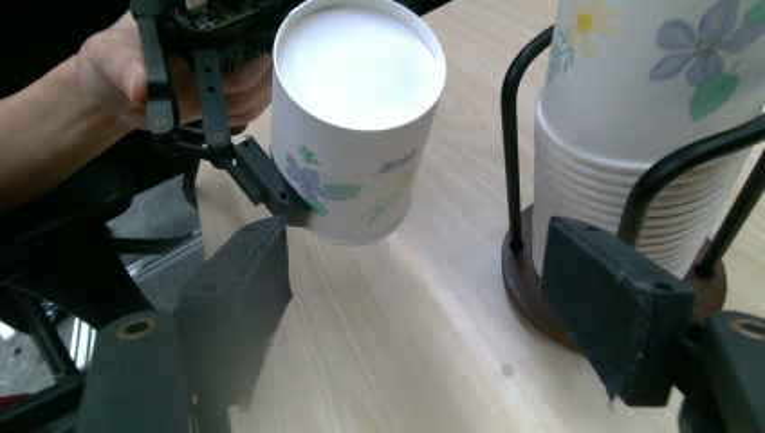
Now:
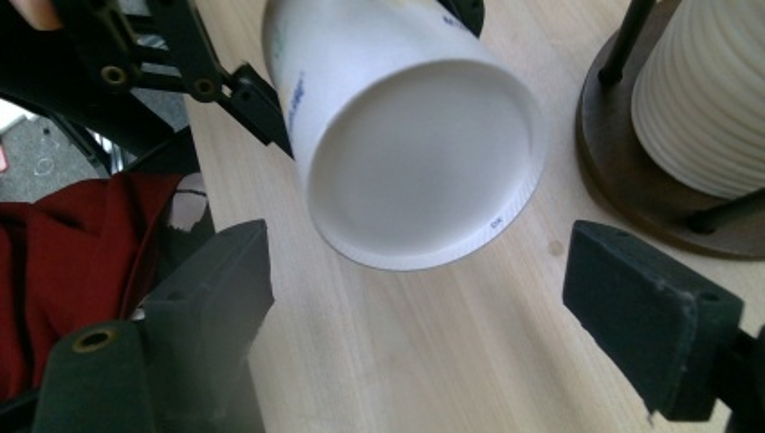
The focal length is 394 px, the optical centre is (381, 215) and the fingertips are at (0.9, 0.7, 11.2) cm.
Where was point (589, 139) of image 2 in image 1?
[512, 286]
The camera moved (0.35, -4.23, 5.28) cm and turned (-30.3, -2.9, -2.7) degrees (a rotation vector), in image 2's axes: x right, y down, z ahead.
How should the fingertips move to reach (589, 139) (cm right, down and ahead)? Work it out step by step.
Match in image 1: (512, 286)
Lens distortion: small
Corrected for the turn = (512, 286) rotated by (30.3, 2.9, 2.7) degrees = (543, 78)
Shift in y = 78 - 139 = -61 px
Pixels from centre = 78 - 215 = -137 px
Depth = (focal length * move down - pixels from centre * move ahead) / shift = (394 * (-4.23) - (-137) * 5.28) / (-61) = (-1666.62 - (-723.36)) / (-61) = -943.26 / (-61) = 15.5 cm
Right of the camera = (x - centre x) * depth / focal length = (589 - 381) * 15.5 / 394 = 8.2 cm
Down from the camera = (y - centre y) * depth / focal length = (139 - 215) * 15.5 / 394 = -3.0 cm
Offset = (right, down, depth) - fingertips = (8.2, -3.0, 15.5) - (0.9, 0.7, 11.2) = (7.3, -3.7, 4.3) cm
Would closing now pinch that exact spot? no
